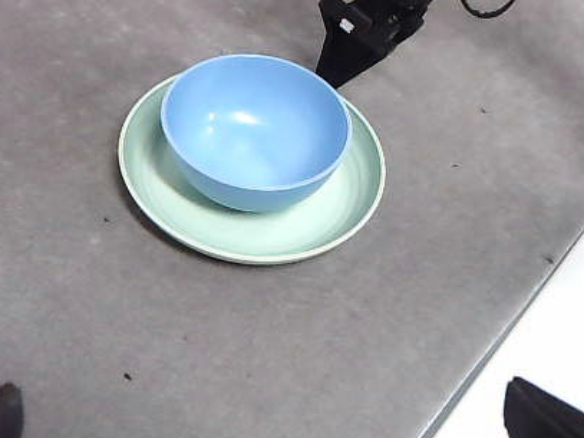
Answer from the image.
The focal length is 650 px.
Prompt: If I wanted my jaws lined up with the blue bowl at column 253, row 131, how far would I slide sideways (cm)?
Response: left 1.2

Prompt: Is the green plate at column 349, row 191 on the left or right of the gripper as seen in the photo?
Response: right

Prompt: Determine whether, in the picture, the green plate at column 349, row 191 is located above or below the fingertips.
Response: above

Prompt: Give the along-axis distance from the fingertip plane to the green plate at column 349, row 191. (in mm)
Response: 377

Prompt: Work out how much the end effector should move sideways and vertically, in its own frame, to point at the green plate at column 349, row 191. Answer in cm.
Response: right 6.3, down 6.8

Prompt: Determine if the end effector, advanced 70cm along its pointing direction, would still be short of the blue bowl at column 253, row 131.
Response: nope

